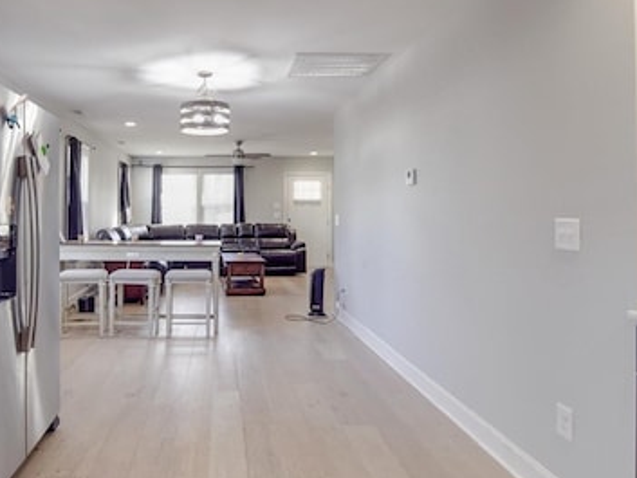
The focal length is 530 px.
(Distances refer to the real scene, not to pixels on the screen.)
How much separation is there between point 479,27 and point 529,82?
61 centimetres

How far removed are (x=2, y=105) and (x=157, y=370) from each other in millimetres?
2581

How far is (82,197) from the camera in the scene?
7.14 metres

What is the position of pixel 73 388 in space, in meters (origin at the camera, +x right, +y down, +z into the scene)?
(-1.69, 1.04, 3.49)

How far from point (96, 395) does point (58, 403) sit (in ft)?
2.00

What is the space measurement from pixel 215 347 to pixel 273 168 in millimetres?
7887

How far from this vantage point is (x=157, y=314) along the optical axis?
5287mm

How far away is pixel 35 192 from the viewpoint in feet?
7.35

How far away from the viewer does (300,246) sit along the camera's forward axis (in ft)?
35.2

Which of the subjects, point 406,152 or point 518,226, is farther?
point 406,152

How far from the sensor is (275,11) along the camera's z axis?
3.12 metres

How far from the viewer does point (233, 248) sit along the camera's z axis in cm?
996

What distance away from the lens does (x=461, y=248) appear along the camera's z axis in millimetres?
3212

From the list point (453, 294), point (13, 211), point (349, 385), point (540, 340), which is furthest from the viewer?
point (349, 385)

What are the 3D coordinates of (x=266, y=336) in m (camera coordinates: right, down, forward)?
(-0.55, 0.96, 5.33)

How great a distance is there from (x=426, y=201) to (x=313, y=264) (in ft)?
29.3

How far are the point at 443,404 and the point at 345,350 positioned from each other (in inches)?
58.6

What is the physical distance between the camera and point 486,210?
2934mm

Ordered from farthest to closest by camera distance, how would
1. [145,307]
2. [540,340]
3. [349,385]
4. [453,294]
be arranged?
[145,307]
[349,385]
[453,294]
[540,340]

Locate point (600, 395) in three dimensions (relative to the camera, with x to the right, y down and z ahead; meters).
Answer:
(0.99, 0.56, 2.20)

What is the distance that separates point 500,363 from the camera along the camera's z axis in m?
2.85

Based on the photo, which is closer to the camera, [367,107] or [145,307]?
[367,107]

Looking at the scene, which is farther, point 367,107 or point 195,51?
point 367,107
